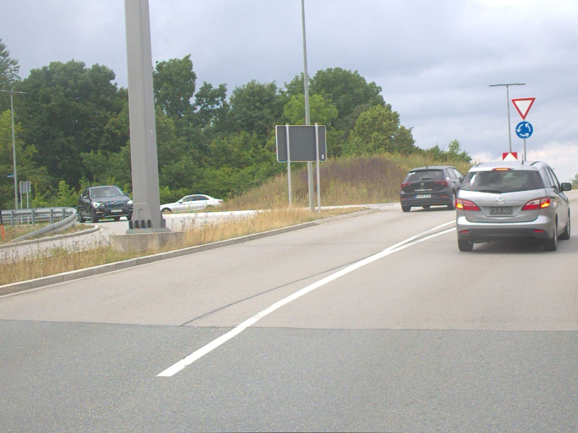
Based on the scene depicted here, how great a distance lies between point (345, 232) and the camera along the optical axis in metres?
29.5

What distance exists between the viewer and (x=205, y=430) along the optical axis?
7840mm

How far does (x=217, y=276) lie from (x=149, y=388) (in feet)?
30.9

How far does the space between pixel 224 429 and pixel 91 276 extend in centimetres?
1079

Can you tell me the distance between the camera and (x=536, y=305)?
14.6 m

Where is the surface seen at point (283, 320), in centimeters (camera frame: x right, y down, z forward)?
(-6, 112, 1338)

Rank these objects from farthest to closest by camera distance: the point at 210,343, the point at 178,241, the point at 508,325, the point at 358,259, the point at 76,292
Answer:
the point at 178,241, the point at 358,259, the point at 76,292, the point at 508,325, the point at 210,343

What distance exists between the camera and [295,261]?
70.3 ft

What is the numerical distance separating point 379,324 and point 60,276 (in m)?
6.64

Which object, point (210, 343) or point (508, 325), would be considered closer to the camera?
point (210, 343)

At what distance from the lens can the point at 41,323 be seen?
13237 millimetres

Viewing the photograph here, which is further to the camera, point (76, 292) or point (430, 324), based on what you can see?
point (76, 292)

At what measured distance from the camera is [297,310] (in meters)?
14.3

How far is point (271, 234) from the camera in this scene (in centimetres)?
2834

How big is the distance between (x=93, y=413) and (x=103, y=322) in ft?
16.4

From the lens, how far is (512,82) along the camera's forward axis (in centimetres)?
4055

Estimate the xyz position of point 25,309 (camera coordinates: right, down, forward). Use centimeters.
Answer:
(-309, 108, 1454)

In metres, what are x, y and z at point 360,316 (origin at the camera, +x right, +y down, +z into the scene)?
(0.79, 1.09, 13.60)

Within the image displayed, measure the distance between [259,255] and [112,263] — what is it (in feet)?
11.9

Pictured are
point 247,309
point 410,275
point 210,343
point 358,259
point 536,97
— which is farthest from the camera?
point 536,97

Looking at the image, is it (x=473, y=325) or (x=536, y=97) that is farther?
(x=536, y=97)

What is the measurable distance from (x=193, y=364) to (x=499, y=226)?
11592 millimetres

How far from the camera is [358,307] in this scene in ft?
47.3
